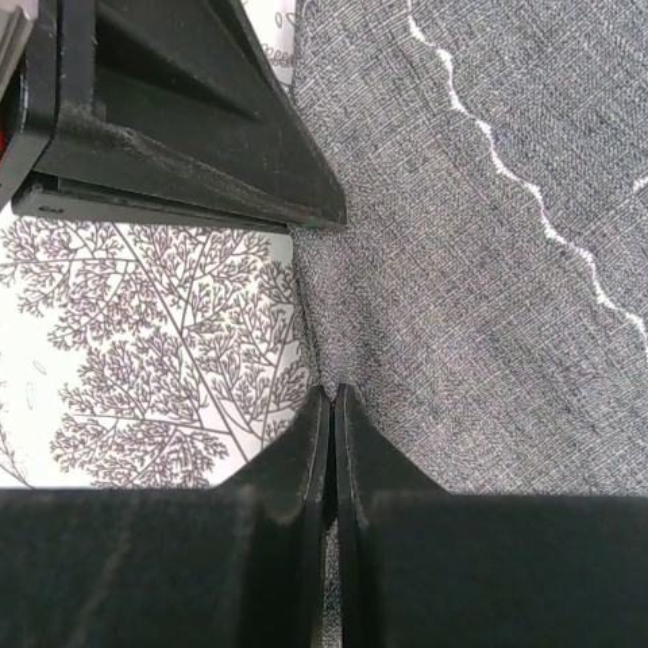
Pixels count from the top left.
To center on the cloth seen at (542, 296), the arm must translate right.
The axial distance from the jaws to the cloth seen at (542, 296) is 30 millimetres.
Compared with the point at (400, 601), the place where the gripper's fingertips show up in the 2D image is higher.
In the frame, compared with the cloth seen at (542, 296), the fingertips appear lower.
